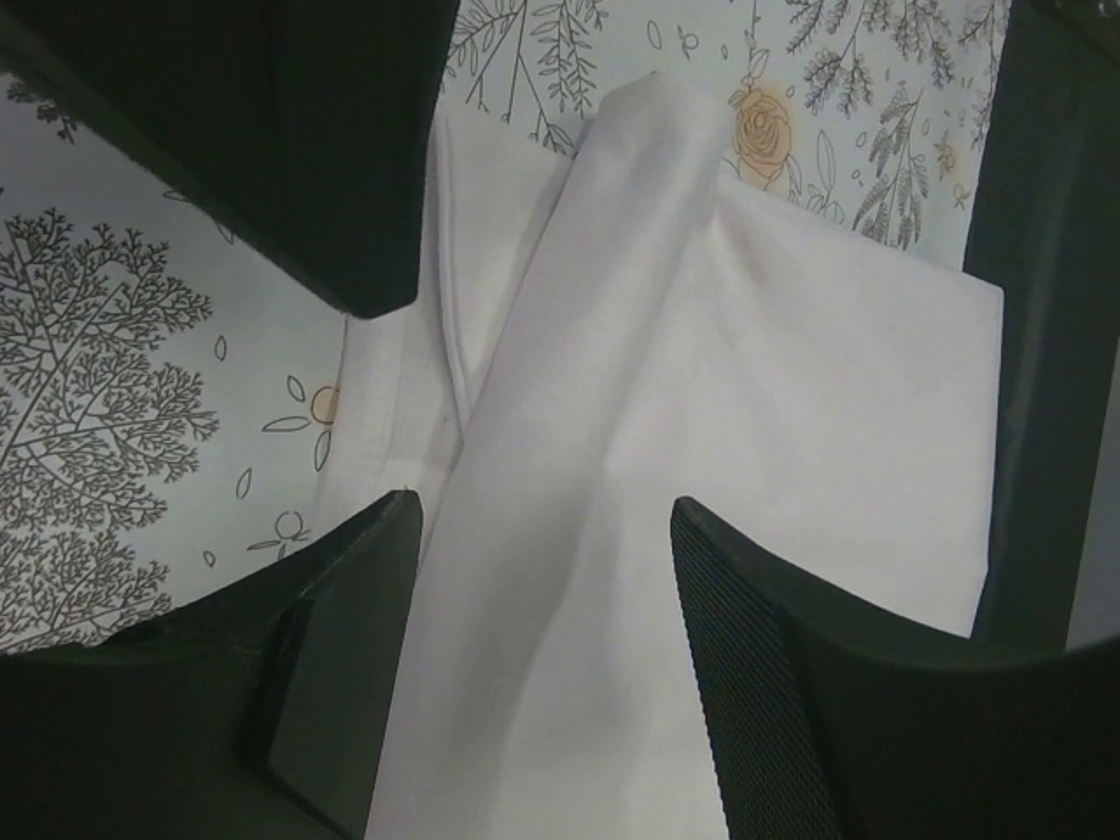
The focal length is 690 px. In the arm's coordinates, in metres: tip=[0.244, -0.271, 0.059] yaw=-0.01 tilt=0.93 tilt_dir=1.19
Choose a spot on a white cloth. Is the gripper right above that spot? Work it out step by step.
White cloth: at (702, 342)
Spot straight below the gripper: (482, 490)
Error right in the image ≈ 0.067 m
Error up in the image ≈ 0.042 m
Image right, in the arm's axes = (cos(yaw), sin(yaw)) = (cos(-0.01), sin(-0.01)) = (1.000, -0.010)
Image up, in the arm's axes = (-sin(yaw), cos(yaw)) = (0.010, 1.000)
Move = error right × image right + error up × image up = 0.067 × (1.000, -0.010) + 0.042 × (0.010, 1.000) = (0.067, 0.041) m
New position = tip + move = (0.244, -0.271) + (0.067, 0.041) = (0.311, -0.230) m
Length of the move = √(0.067² + 0.041²) = 0.079 m
Lined up (within 0.02 m)? 0.079 ≥ 0.02, so no
